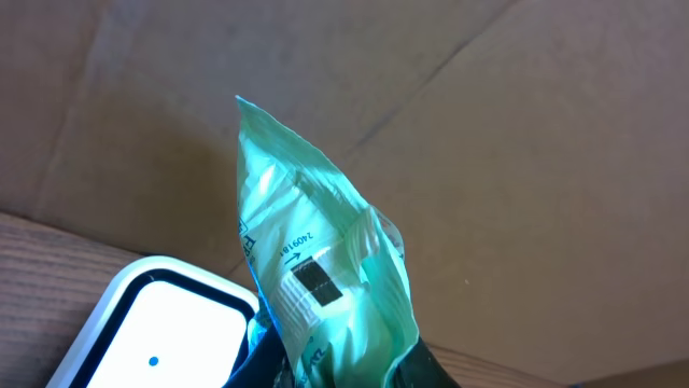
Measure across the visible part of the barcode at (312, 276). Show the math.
Physical span ≈ 1.1 cm
Edge pixels: (301, 263), (333, 301)
Span in the image = √((333 - 301)² + (301 - 263)²) = 50 px
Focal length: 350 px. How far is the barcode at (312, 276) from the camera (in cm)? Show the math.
Distance from the camera = focal length · physical span / span in the image = 350 · 1.1 / 50 = 7.7 cm
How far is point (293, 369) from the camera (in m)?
0.062
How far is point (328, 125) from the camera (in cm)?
20.9
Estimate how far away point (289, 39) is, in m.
0.172
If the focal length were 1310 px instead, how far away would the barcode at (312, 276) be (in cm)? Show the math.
Distance from the camera = focal length · physical span / span in the image = 1310 · 1.1 / 50 = 28.8 cm
